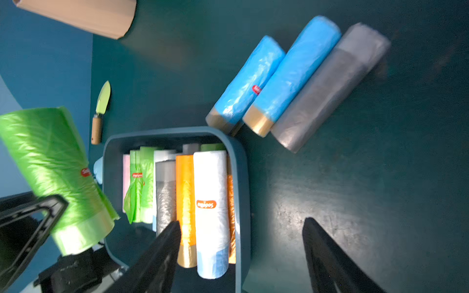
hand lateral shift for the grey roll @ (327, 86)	Right 0.10 m.
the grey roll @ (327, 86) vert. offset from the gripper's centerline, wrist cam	Up 0.05 m.
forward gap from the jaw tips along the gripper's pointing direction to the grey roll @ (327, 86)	0.14 m.
